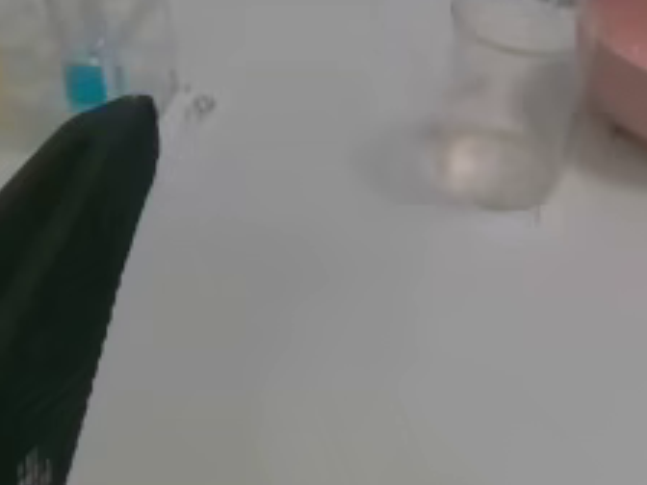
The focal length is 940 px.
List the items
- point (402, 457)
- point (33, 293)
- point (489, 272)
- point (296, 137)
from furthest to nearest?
point (296, 137)
point (489, 272)
point (402, 457)
point (33, 293)

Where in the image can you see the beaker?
(501, 88)

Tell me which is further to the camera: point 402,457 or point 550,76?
point 550,76

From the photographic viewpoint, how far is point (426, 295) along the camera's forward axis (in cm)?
47.2

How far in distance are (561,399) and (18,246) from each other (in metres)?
0.367

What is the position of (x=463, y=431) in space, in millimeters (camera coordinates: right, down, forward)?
(63, 83, 417)

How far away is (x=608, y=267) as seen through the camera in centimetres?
48.6

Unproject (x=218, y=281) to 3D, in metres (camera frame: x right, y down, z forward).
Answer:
(-0.051, 0.019, 0.481)

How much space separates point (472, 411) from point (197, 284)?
0.495 ft

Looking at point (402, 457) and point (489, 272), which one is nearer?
point (402, 457)

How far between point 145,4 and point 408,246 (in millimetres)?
212

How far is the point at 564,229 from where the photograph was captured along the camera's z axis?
50.6 centimetres

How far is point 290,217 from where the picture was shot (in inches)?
20.12

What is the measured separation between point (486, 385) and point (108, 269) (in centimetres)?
34.8

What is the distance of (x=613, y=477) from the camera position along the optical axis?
39.9 cm

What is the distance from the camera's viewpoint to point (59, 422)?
96 mm

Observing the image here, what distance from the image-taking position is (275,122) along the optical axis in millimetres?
571

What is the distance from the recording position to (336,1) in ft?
2.201
